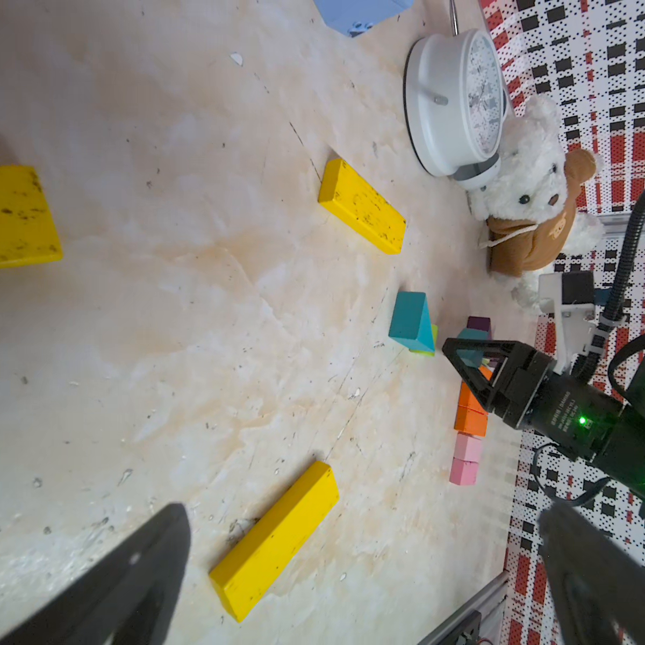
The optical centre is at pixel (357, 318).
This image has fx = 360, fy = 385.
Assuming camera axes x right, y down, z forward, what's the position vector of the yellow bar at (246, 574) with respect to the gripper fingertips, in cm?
[-6.6, 8.4, 10.9]
